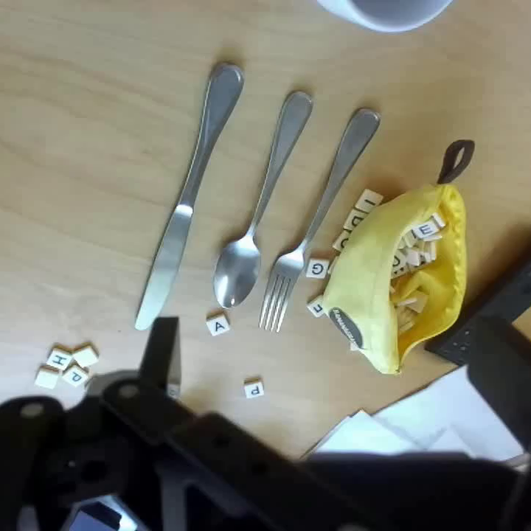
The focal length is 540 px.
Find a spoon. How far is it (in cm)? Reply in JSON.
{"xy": [240, 257], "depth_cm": 47.9}
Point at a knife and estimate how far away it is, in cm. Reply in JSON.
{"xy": [224, 87], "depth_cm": 41.2}
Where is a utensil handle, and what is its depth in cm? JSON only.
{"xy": [365, 120], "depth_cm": 43.7}
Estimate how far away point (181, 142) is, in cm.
43.3
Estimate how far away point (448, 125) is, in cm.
45.0
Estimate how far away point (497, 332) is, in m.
0.145
